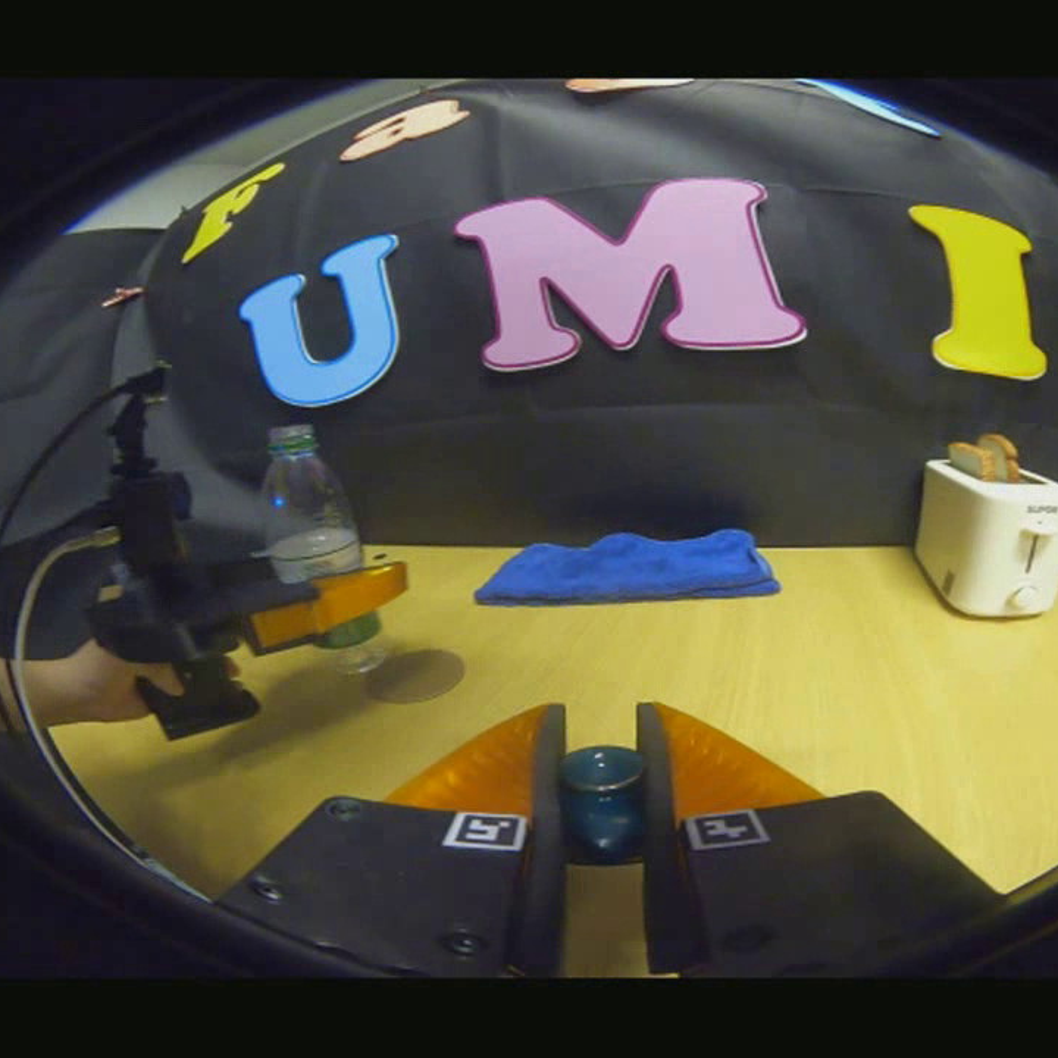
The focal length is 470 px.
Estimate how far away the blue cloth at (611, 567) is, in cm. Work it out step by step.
Actual span ≈ 33.7 cm
Opposite edges: (497, 572), (766, 561)
Apparent span = √((766 − 497)² + (572 − 561)²) = 269 px
Distance from the camera = focal length × actual span ÷ apparent span = 470 × 33.7 ÷ 269 = 58.9 cm
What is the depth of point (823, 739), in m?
0.278
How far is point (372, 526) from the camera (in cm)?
72.5
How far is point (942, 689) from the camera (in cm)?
28.7
